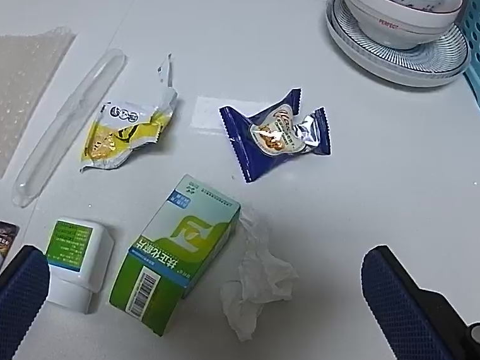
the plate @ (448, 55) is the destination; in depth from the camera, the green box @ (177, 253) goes farther
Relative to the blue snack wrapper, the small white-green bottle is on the left in the image.
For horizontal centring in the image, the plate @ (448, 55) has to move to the left.
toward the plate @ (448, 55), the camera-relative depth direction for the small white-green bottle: farther
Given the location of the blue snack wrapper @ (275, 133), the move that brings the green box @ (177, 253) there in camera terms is 7.6cm right, 8.2cm up and 6.7cm forward.
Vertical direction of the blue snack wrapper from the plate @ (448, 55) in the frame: down
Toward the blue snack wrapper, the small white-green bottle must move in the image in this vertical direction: up.
